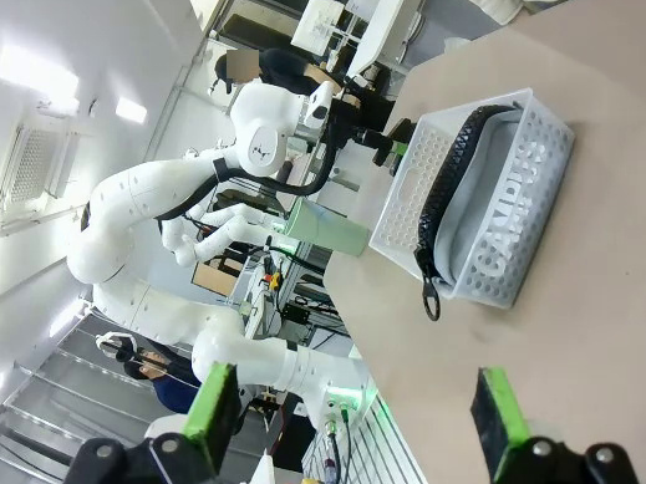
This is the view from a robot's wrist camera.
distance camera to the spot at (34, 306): 361.5 cm
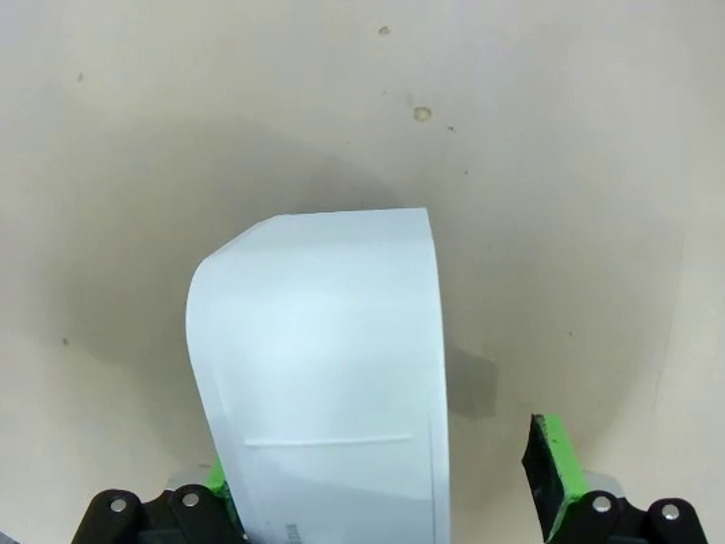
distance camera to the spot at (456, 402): 16.5 cm
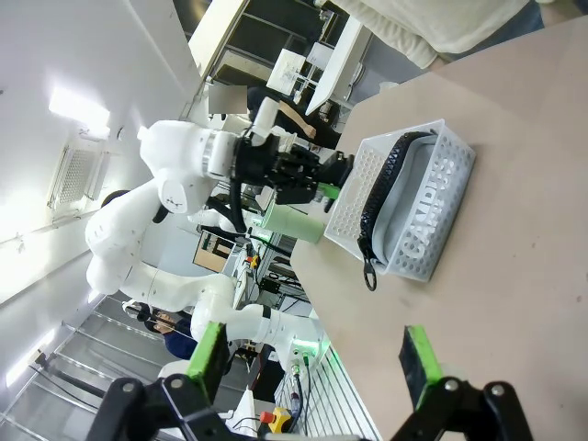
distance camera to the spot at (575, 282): 20.6 cm
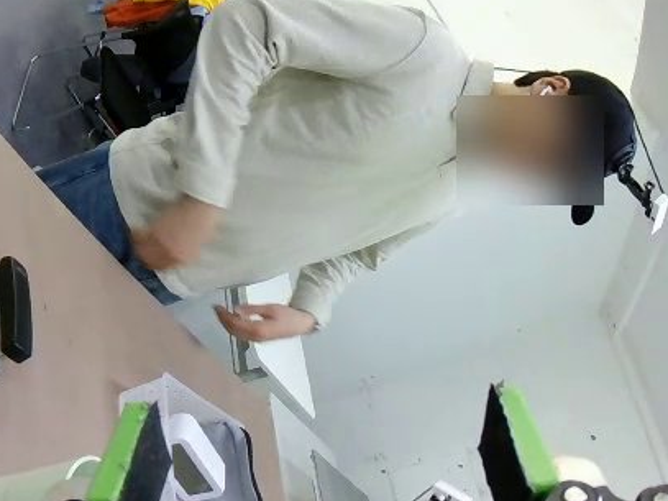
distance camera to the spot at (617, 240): 292.3 cm
